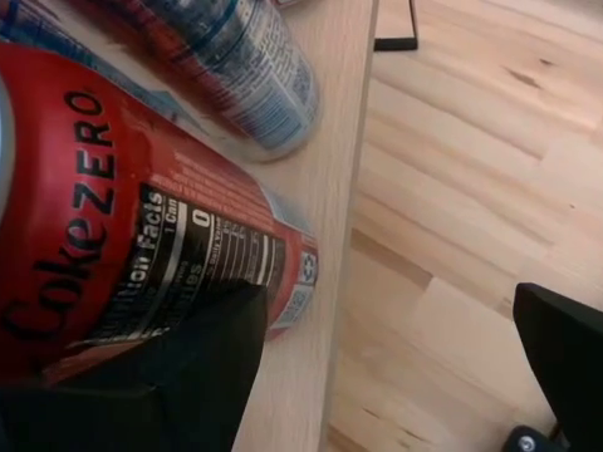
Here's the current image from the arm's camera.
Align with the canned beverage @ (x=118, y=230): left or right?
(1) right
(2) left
(2)
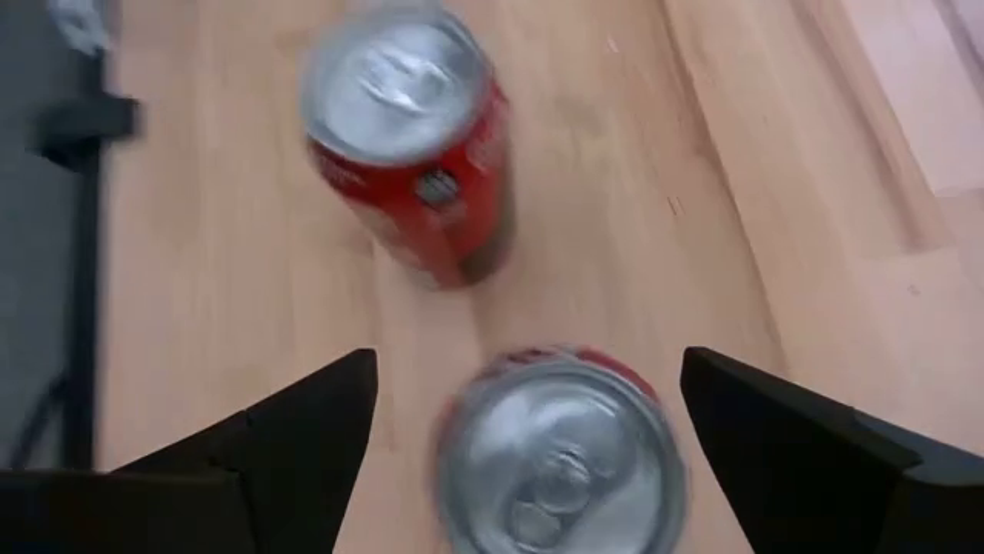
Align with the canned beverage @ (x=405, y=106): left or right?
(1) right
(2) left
(2)
